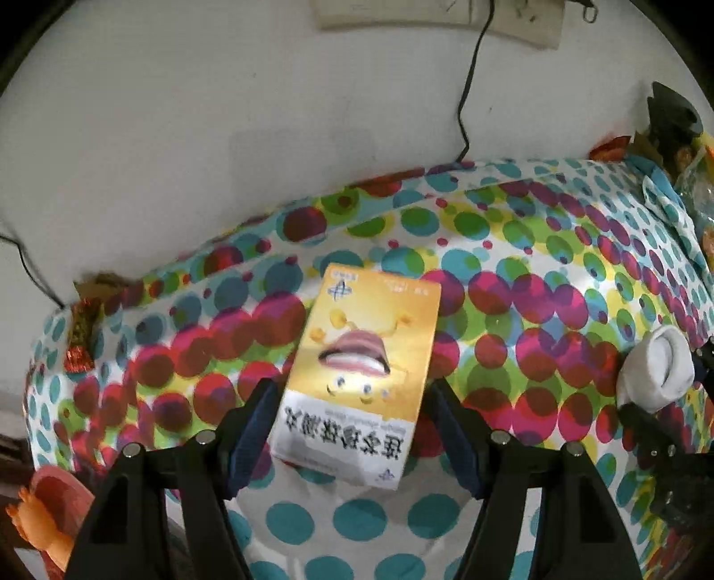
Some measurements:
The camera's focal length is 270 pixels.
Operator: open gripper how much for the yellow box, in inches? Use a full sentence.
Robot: The width of the yellow box is 2.0 in.
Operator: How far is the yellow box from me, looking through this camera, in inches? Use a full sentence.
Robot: Seen from the camera, the yellow box lies at a depth of 3.8 in.
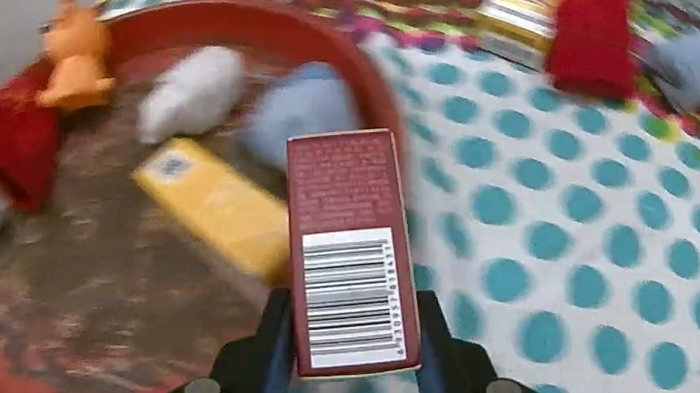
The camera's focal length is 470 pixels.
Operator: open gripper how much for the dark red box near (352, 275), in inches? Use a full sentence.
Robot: The width of the dark red box near (352, 275) is 1.1 in.
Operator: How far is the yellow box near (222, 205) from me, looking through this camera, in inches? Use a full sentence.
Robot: Seen from the camera, the yellow box near (222, 205) lies at a depth of 7.3 in.
